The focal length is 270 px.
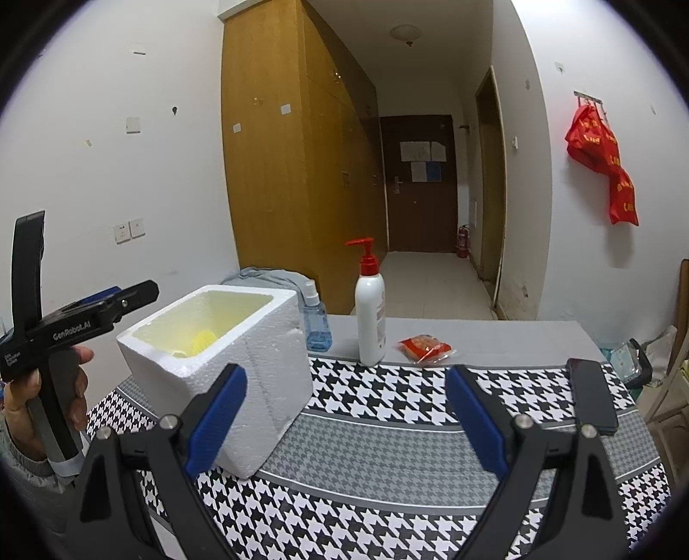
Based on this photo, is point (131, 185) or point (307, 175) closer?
point (131, 185)

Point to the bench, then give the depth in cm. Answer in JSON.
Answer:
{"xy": [388, 448], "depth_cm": 26.6}

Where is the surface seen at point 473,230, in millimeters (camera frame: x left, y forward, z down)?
(-1629, 3003, -798)

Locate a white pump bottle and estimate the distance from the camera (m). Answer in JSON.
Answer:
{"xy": [370, 319], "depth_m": 0.383}

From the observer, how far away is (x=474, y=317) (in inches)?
76.62

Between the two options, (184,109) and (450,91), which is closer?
(184,109)

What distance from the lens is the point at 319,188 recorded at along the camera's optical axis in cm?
150.5

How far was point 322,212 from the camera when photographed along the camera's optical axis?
1585mm

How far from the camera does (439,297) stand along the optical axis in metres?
2.359

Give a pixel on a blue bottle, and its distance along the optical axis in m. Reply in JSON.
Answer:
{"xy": [317, 325], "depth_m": 0.456}

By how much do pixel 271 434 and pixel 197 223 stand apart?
1.406 meters

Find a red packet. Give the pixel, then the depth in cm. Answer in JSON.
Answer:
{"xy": [424, 347], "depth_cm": 40.7}

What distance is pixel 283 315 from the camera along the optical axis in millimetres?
285

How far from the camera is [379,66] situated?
239.9 cm

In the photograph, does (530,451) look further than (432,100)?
No

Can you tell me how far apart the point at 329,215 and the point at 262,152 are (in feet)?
1.975

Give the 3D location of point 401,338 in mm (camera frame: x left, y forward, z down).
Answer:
(-105, 480, 85)

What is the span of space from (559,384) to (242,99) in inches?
75.15

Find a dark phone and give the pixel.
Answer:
(590, 399)

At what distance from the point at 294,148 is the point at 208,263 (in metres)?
0.834

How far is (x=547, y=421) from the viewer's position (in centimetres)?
24.0

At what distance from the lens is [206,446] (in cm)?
6.8
